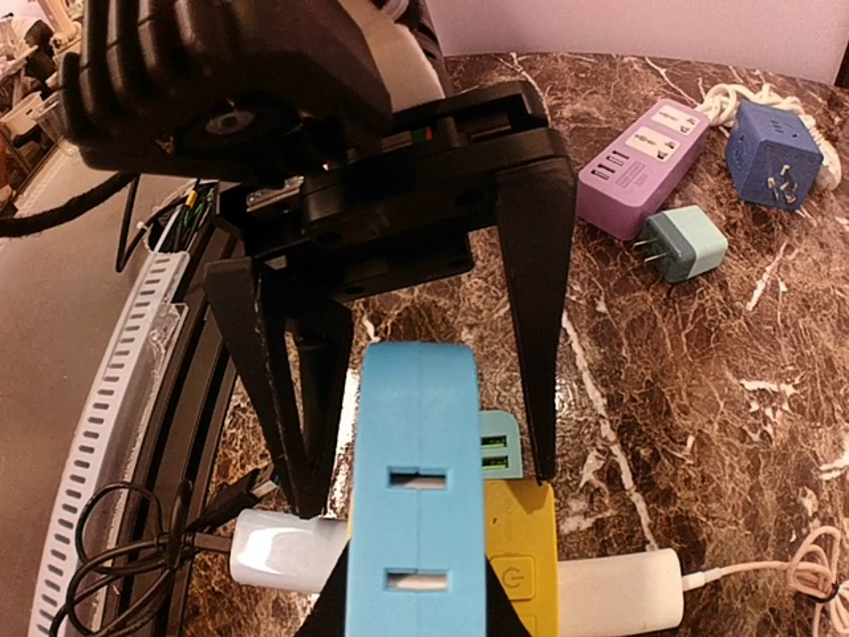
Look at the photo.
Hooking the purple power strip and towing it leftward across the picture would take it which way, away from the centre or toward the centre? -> toward the centre
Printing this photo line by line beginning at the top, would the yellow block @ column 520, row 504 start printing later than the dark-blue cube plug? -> yes
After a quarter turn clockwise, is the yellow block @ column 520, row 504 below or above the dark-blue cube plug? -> above
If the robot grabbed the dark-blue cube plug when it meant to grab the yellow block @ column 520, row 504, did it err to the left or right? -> right
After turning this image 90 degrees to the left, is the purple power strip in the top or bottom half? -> top
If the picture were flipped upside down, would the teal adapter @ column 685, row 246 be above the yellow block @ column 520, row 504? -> no
